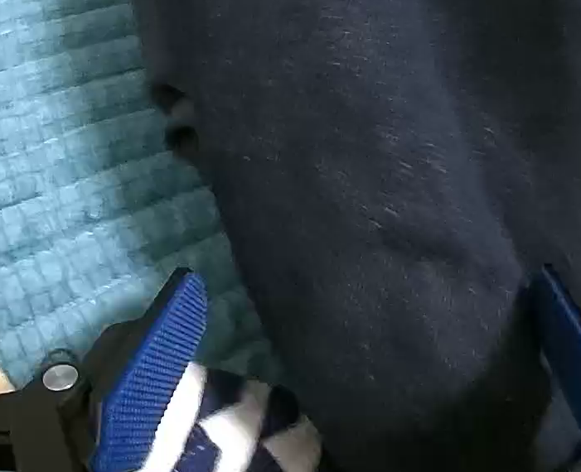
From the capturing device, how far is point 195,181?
168mm

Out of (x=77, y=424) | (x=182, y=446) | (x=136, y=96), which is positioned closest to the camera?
(x=77, y=424)

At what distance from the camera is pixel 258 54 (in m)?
0.11

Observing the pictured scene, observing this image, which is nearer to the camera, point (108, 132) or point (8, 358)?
point (8, 358)

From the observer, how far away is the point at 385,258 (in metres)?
0.11

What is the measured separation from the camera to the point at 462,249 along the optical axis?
0.11 metres

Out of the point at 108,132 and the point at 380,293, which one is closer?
the point at 380,293

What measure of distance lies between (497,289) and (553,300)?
13 mm

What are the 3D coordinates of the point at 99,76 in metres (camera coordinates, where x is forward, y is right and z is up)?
(0.169, -0.071, 0.054)

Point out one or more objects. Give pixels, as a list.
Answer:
- dark navy garment (409, 39)

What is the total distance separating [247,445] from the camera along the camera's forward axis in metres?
0.14

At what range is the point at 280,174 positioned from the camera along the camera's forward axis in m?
0.11

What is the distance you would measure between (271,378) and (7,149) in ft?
0.36

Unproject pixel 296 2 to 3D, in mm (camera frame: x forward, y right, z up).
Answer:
(108, 0, 53)

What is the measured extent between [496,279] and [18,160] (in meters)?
0.14

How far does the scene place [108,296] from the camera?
5.60 inches

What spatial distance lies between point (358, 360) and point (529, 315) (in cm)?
4.1

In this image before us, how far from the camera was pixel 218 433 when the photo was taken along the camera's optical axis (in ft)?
0.46
